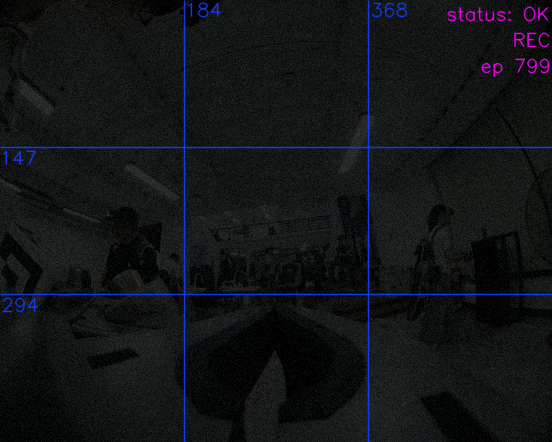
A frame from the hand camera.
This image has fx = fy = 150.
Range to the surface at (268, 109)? 1.58 m.
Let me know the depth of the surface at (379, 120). 1.73 m.
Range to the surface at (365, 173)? 2.46 m.
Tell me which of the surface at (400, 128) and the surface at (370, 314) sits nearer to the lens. The surface at (400, 128).
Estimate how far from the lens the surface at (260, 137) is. 2.01 m.
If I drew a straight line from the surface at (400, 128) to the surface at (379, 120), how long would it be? 0.49 m.
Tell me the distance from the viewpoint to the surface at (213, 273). 3.65 m.
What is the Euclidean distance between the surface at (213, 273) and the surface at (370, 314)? 3.60 m.
